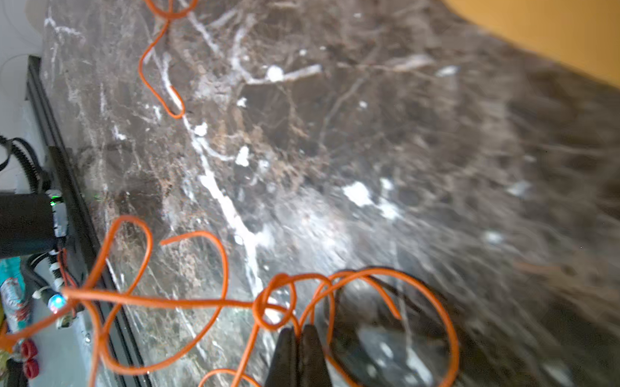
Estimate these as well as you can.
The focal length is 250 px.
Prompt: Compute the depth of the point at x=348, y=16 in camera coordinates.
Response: 9.2 cm.

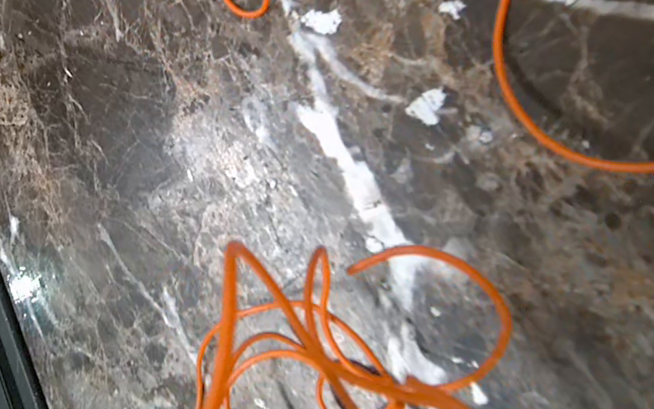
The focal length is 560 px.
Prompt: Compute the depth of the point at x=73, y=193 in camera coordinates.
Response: 21.3 cm.

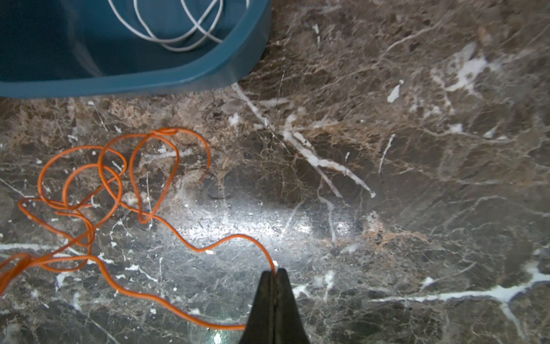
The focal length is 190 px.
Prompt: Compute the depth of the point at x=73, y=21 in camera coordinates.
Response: 13.1 cm.

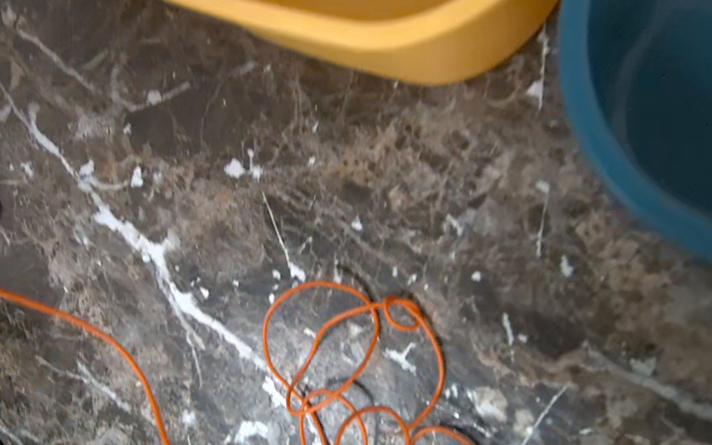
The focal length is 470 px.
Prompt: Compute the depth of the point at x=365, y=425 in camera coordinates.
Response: 18.6 cm.

